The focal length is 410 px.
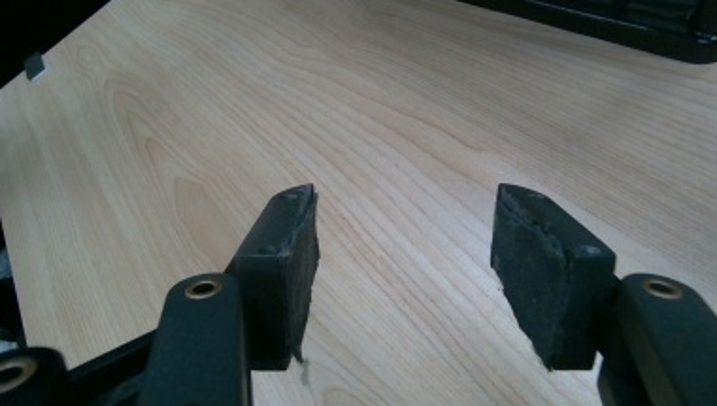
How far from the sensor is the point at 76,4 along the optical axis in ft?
1.604

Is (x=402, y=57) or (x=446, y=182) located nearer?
(x=446, y=182)

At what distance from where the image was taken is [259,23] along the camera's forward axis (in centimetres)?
33.1

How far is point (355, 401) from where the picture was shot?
16.9 cm

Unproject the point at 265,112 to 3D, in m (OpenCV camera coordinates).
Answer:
(-0.062, -0.061, 0.275)

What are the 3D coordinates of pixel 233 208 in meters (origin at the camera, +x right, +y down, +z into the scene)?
(-0.074, 0.003, 0.244)

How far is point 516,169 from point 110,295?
0.781ft

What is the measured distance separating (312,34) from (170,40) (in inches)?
6.07

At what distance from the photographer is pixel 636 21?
19.2 centimetres

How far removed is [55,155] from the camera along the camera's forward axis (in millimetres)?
344

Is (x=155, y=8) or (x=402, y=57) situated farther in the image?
(x=155, y=8)

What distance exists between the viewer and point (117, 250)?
263 mm

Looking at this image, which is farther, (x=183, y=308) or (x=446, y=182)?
(x=446, y=182)

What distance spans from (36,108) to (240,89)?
0.243 metres

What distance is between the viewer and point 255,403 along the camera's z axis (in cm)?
18.3

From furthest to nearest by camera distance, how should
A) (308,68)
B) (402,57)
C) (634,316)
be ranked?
1. (308,68)
2. (402,57)
3. (634,316)

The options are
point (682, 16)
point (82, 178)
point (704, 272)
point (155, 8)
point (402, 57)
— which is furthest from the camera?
point (155, 8)

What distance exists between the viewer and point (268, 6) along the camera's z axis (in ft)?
1.112

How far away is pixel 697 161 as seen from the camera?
0.537ft

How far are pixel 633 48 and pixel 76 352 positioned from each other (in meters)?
0.339

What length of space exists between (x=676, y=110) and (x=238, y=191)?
0.229m

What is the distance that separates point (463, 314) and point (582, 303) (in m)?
0.102

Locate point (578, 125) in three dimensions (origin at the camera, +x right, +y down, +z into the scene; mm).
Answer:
(105, -37, 190)
